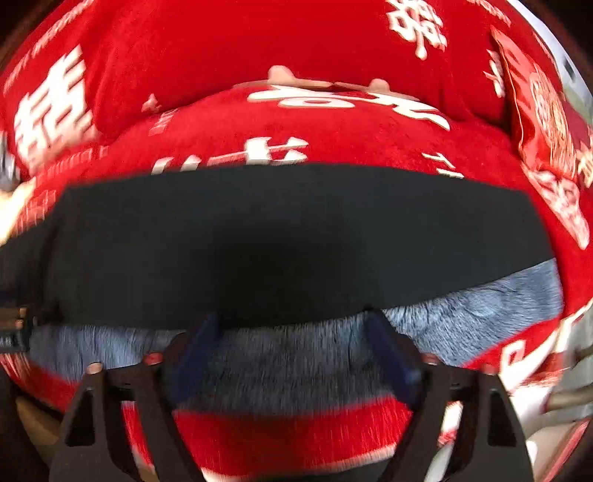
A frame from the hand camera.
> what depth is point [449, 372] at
~6.4 centimeters
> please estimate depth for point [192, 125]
~26.7 centimeters
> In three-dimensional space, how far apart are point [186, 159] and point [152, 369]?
~20.9 centimeters
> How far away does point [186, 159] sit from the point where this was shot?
~20.8 centimeters
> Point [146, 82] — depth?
~27.7 centimeters
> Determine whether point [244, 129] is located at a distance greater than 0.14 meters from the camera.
yes
